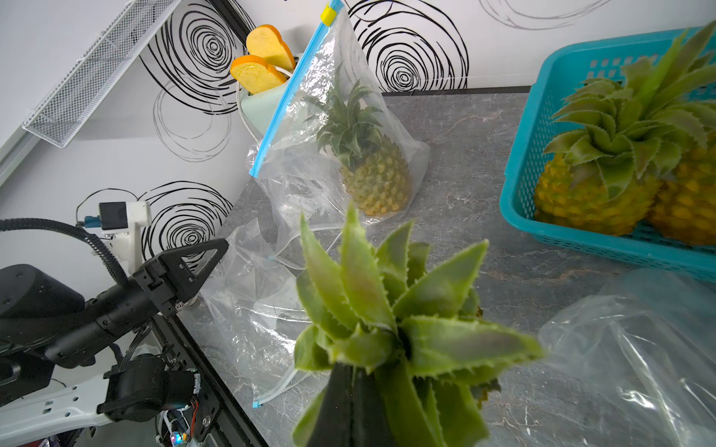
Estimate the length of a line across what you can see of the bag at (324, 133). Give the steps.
Actual size ~ 23.1 cm
Edges: (253, 176), (382, 98)
Apparent size = sqrt((382 - 253)**2 + (176 - 98)**2) = 151 px
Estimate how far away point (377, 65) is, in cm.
61.6
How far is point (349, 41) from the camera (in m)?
0.262
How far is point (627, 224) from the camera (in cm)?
25.7
